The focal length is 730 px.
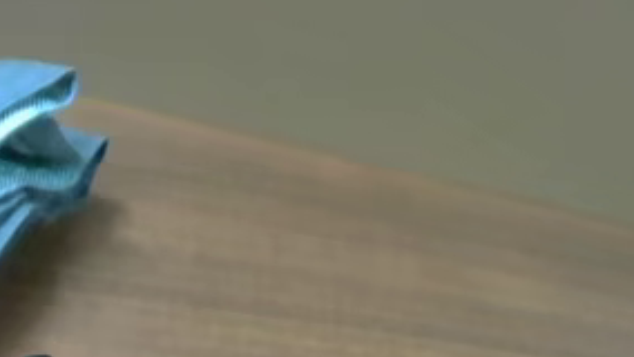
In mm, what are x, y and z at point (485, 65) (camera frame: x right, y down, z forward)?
(147, -98, 611)

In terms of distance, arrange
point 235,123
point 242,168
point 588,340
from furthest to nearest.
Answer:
point 235,123
point 242,168
point 588,340

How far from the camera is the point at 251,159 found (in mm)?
604

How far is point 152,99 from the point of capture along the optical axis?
0.625 metres

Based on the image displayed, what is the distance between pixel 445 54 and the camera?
0.606 meters

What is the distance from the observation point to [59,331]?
389 millimetres

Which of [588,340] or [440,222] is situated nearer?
[588,340]

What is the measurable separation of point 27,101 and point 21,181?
0.135 feet

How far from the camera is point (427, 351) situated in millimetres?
449

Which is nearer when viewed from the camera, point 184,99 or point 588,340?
point 588,340

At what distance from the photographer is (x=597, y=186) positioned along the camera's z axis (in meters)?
0.674

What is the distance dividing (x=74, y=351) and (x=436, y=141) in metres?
0.370

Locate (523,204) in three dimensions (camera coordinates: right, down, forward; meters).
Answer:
(0.198, 0.025, 0.675)

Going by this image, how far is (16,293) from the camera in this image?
405mm

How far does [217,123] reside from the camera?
0.637 m

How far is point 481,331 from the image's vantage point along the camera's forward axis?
0.482 meters

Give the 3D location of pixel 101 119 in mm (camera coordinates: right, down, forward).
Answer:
(-165, -48, 597)

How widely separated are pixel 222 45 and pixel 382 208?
0.611ft

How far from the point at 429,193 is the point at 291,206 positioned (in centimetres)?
14.4

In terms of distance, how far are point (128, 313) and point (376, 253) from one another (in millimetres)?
188

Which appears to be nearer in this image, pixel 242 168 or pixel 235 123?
pixel 242 168

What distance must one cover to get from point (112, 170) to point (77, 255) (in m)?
0.103

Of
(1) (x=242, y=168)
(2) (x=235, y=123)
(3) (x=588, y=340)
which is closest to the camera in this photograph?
(3) (x=588, y=340)
